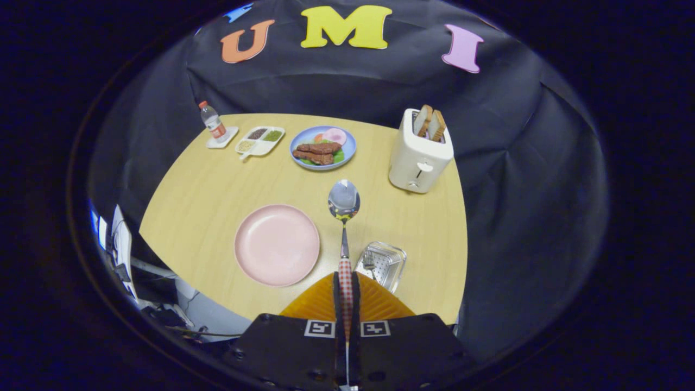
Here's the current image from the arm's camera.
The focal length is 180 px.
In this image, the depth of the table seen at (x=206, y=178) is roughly 44 cm.
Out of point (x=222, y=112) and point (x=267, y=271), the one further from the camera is point (x=222, y=112).
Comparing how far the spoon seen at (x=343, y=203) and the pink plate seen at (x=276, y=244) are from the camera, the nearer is the spoon.
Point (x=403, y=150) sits 36 cm from the camera.
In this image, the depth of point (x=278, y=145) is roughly 53 cm.
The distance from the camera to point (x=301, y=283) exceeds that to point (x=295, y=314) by 24 cm.
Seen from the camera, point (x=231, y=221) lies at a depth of 37 cm.
